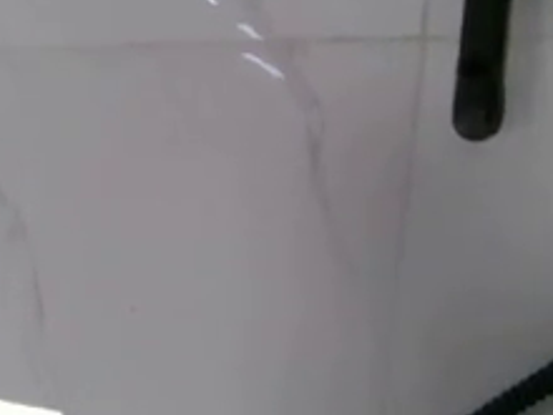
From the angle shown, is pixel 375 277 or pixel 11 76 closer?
pixel 375 277

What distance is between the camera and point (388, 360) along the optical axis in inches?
28.10

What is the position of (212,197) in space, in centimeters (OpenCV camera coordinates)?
(-6.4, -0.9, 79.5)

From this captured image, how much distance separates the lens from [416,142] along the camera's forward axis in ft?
2.446

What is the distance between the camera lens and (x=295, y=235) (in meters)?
0.762

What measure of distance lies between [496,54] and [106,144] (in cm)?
39.0

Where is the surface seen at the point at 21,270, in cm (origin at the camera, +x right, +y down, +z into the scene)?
(-27.1, 6.7, 84.5)

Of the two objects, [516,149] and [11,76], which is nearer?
[516,149]

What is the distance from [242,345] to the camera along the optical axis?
757mm

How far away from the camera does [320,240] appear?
754mm

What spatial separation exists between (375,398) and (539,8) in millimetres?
365

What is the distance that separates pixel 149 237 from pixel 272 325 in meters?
0.155

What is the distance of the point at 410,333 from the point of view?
2.339 ft

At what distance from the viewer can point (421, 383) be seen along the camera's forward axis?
702 mm

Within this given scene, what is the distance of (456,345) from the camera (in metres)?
0.700

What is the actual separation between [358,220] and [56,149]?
33.8cm

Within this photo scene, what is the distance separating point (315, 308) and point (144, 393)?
0.609 feet

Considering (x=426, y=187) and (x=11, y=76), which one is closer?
(x=426, y=187)

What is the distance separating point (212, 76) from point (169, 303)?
0.754 ft

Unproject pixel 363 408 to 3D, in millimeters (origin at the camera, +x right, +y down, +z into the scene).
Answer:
(72, 173, 713)

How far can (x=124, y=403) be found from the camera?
780 millimetres
